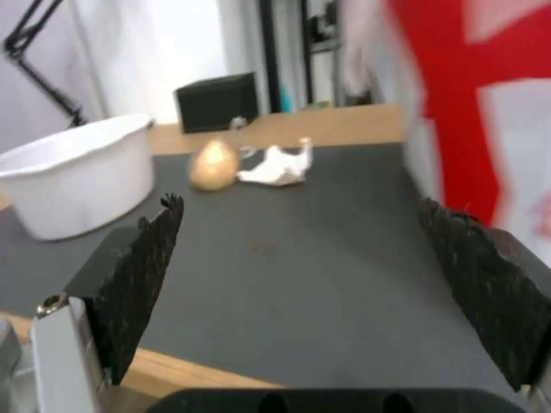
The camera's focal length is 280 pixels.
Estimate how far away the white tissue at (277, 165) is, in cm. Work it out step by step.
Physical size ≈ 12.4 cm
Opposite edges: (237, 176), (312, 157)
Apparent size = sqrt((312 - 237)^2 + (176 - 157)^2) = 77 px
Depth = focal length * physical size / apparent size = 280 * 12.4 / 77 = 45.1 cm
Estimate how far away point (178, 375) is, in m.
0.213
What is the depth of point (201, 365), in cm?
21.6
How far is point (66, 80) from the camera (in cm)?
95.8
